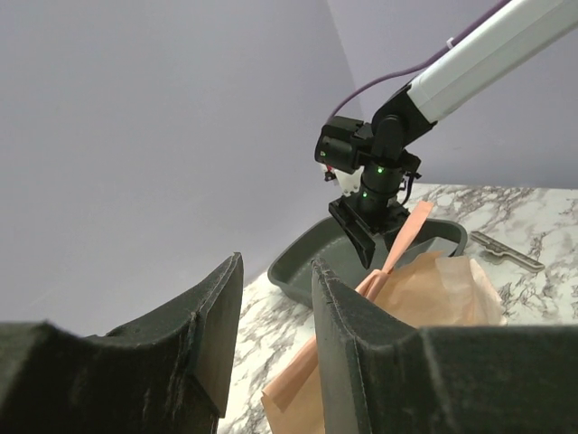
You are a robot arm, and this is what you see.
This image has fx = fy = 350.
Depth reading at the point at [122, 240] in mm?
674 mm.
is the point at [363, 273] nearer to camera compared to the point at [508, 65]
No.
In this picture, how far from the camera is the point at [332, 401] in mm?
77 mm.
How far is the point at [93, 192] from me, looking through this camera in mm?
634 mm.
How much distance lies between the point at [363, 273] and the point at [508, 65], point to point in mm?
456 mm.
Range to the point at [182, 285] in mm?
764 mm.
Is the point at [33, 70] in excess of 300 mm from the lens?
Yes.
